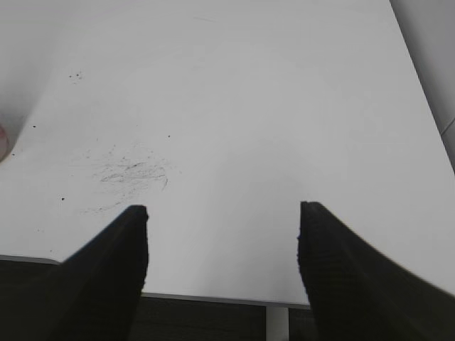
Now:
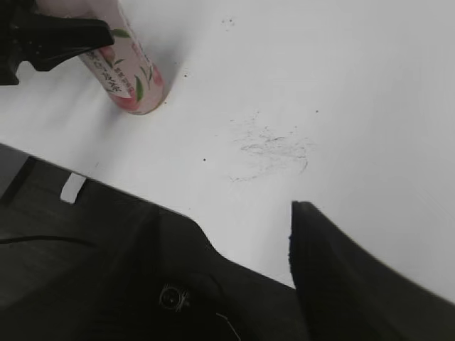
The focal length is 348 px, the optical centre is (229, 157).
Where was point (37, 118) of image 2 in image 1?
out of view
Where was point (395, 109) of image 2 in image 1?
[233, 123]
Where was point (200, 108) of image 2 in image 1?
[53, 152]
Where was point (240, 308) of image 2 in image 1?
out of view
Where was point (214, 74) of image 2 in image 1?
[64, 120]
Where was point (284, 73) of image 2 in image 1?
[134, 110]
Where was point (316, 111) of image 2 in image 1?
[169, 136]
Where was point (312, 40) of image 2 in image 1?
[155, 82]
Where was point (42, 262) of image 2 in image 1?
out of view
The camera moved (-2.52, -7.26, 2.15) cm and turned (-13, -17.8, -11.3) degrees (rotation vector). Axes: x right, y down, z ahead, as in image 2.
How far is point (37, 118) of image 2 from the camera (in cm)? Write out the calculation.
Match in image 1: out of view, so can't triangulate
Depth by eye ≈ 45.2 cm
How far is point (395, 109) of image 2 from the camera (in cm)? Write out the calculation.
Match in image 1: (233, 123)
Lens distortion: small
With the camera's turn undone = (233, 123) rotated by (13, 17.8, 11.3) degrees = (364, 48)
Shift in y = 48 − 109 = -61 px
Pixels from centre = 48 − 157 = -109 px
Depth = (focal length × move down − pixels from centre × move ahead) ÷ shift = (348 × (-7.26) − (-109) × 2.15) ÷ (-61) = (-2526.48 − (-234.35)) ÷ (-61) = -2292.13 ÷ (-61) = 37.6 cm
